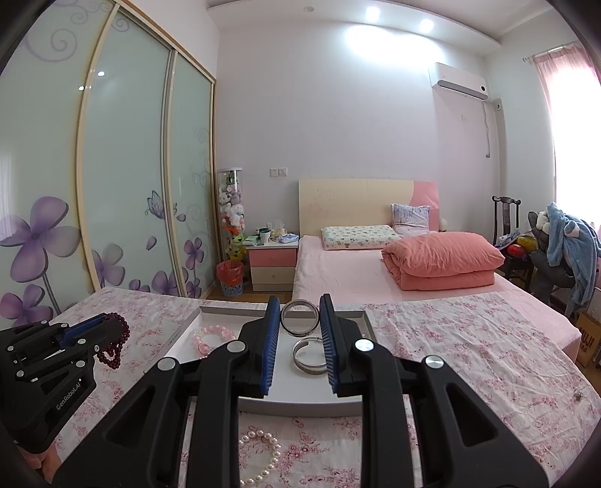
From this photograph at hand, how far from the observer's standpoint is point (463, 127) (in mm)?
1999

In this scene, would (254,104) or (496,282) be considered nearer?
(496,282)

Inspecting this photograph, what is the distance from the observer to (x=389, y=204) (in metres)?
2.19

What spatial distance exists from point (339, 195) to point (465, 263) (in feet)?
4.64

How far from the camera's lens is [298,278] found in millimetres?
1418

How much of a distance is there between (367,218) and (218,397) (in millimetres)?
2301

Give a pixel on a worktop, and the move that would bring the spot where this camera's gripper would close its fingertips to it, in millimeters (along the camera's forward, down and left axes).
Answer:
(470, 338), offset (184, 137, -310)

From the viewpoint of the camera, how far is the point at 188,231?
1.78 meters

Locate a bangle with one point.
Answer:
(299, 317)

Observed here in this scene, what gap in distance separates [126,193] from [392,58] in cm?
288.1

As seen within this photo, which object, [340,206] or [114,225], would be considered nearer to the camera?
[114,225]

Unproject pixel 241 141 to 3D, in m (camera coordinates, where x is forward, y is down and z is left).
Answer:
(2.189, -1.058, 0.606)

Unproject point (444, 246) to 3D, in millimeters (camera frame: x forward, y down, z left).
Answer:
(1120, 16, -809)

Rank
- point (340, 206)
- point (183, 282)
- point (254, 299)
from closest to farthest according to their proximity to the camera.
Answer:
point (183, 282) → point (254, 299) → point (340, 206)

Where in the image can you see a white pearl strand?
(263, 456)

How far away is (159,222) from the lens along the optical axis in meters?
1.41

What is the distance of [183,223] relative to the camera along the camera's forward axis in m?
1.71

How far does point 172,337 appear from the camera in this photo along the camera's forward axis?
0.32 m

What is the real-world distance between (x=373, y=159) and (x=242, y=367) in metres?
2.42

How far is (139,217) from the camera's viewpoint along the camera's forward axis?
119.5 cm
